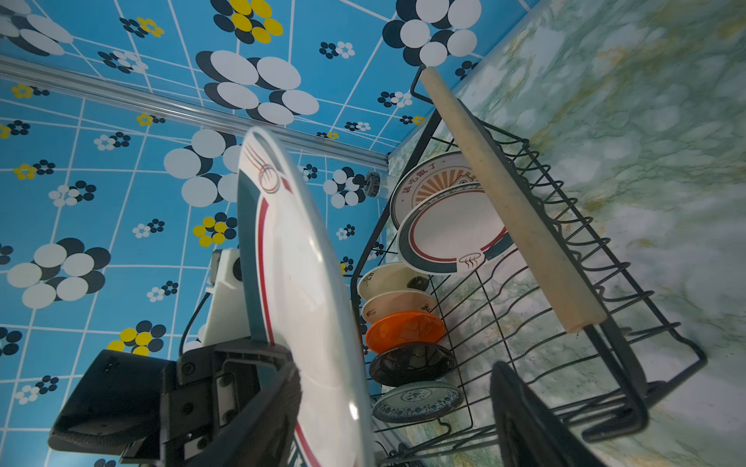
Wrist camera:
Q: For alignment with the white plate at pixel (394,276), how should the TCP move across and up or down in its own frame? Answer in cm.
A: right 0.7, then down 22.6
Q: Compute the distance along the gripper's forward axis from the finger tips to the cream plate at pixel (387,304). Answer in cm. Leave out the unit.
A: 30.7
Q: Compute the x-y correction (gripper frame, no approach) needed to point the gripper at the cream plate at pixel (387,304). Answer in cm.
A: left 0.8, then down 24.6
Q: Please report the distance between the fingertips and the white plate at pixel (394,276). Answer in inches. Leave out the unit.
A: 16.7
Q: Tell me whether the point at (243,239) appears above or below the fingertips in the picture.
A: above
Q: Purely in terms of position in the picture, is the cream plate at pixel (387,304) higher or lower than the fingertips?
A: higher
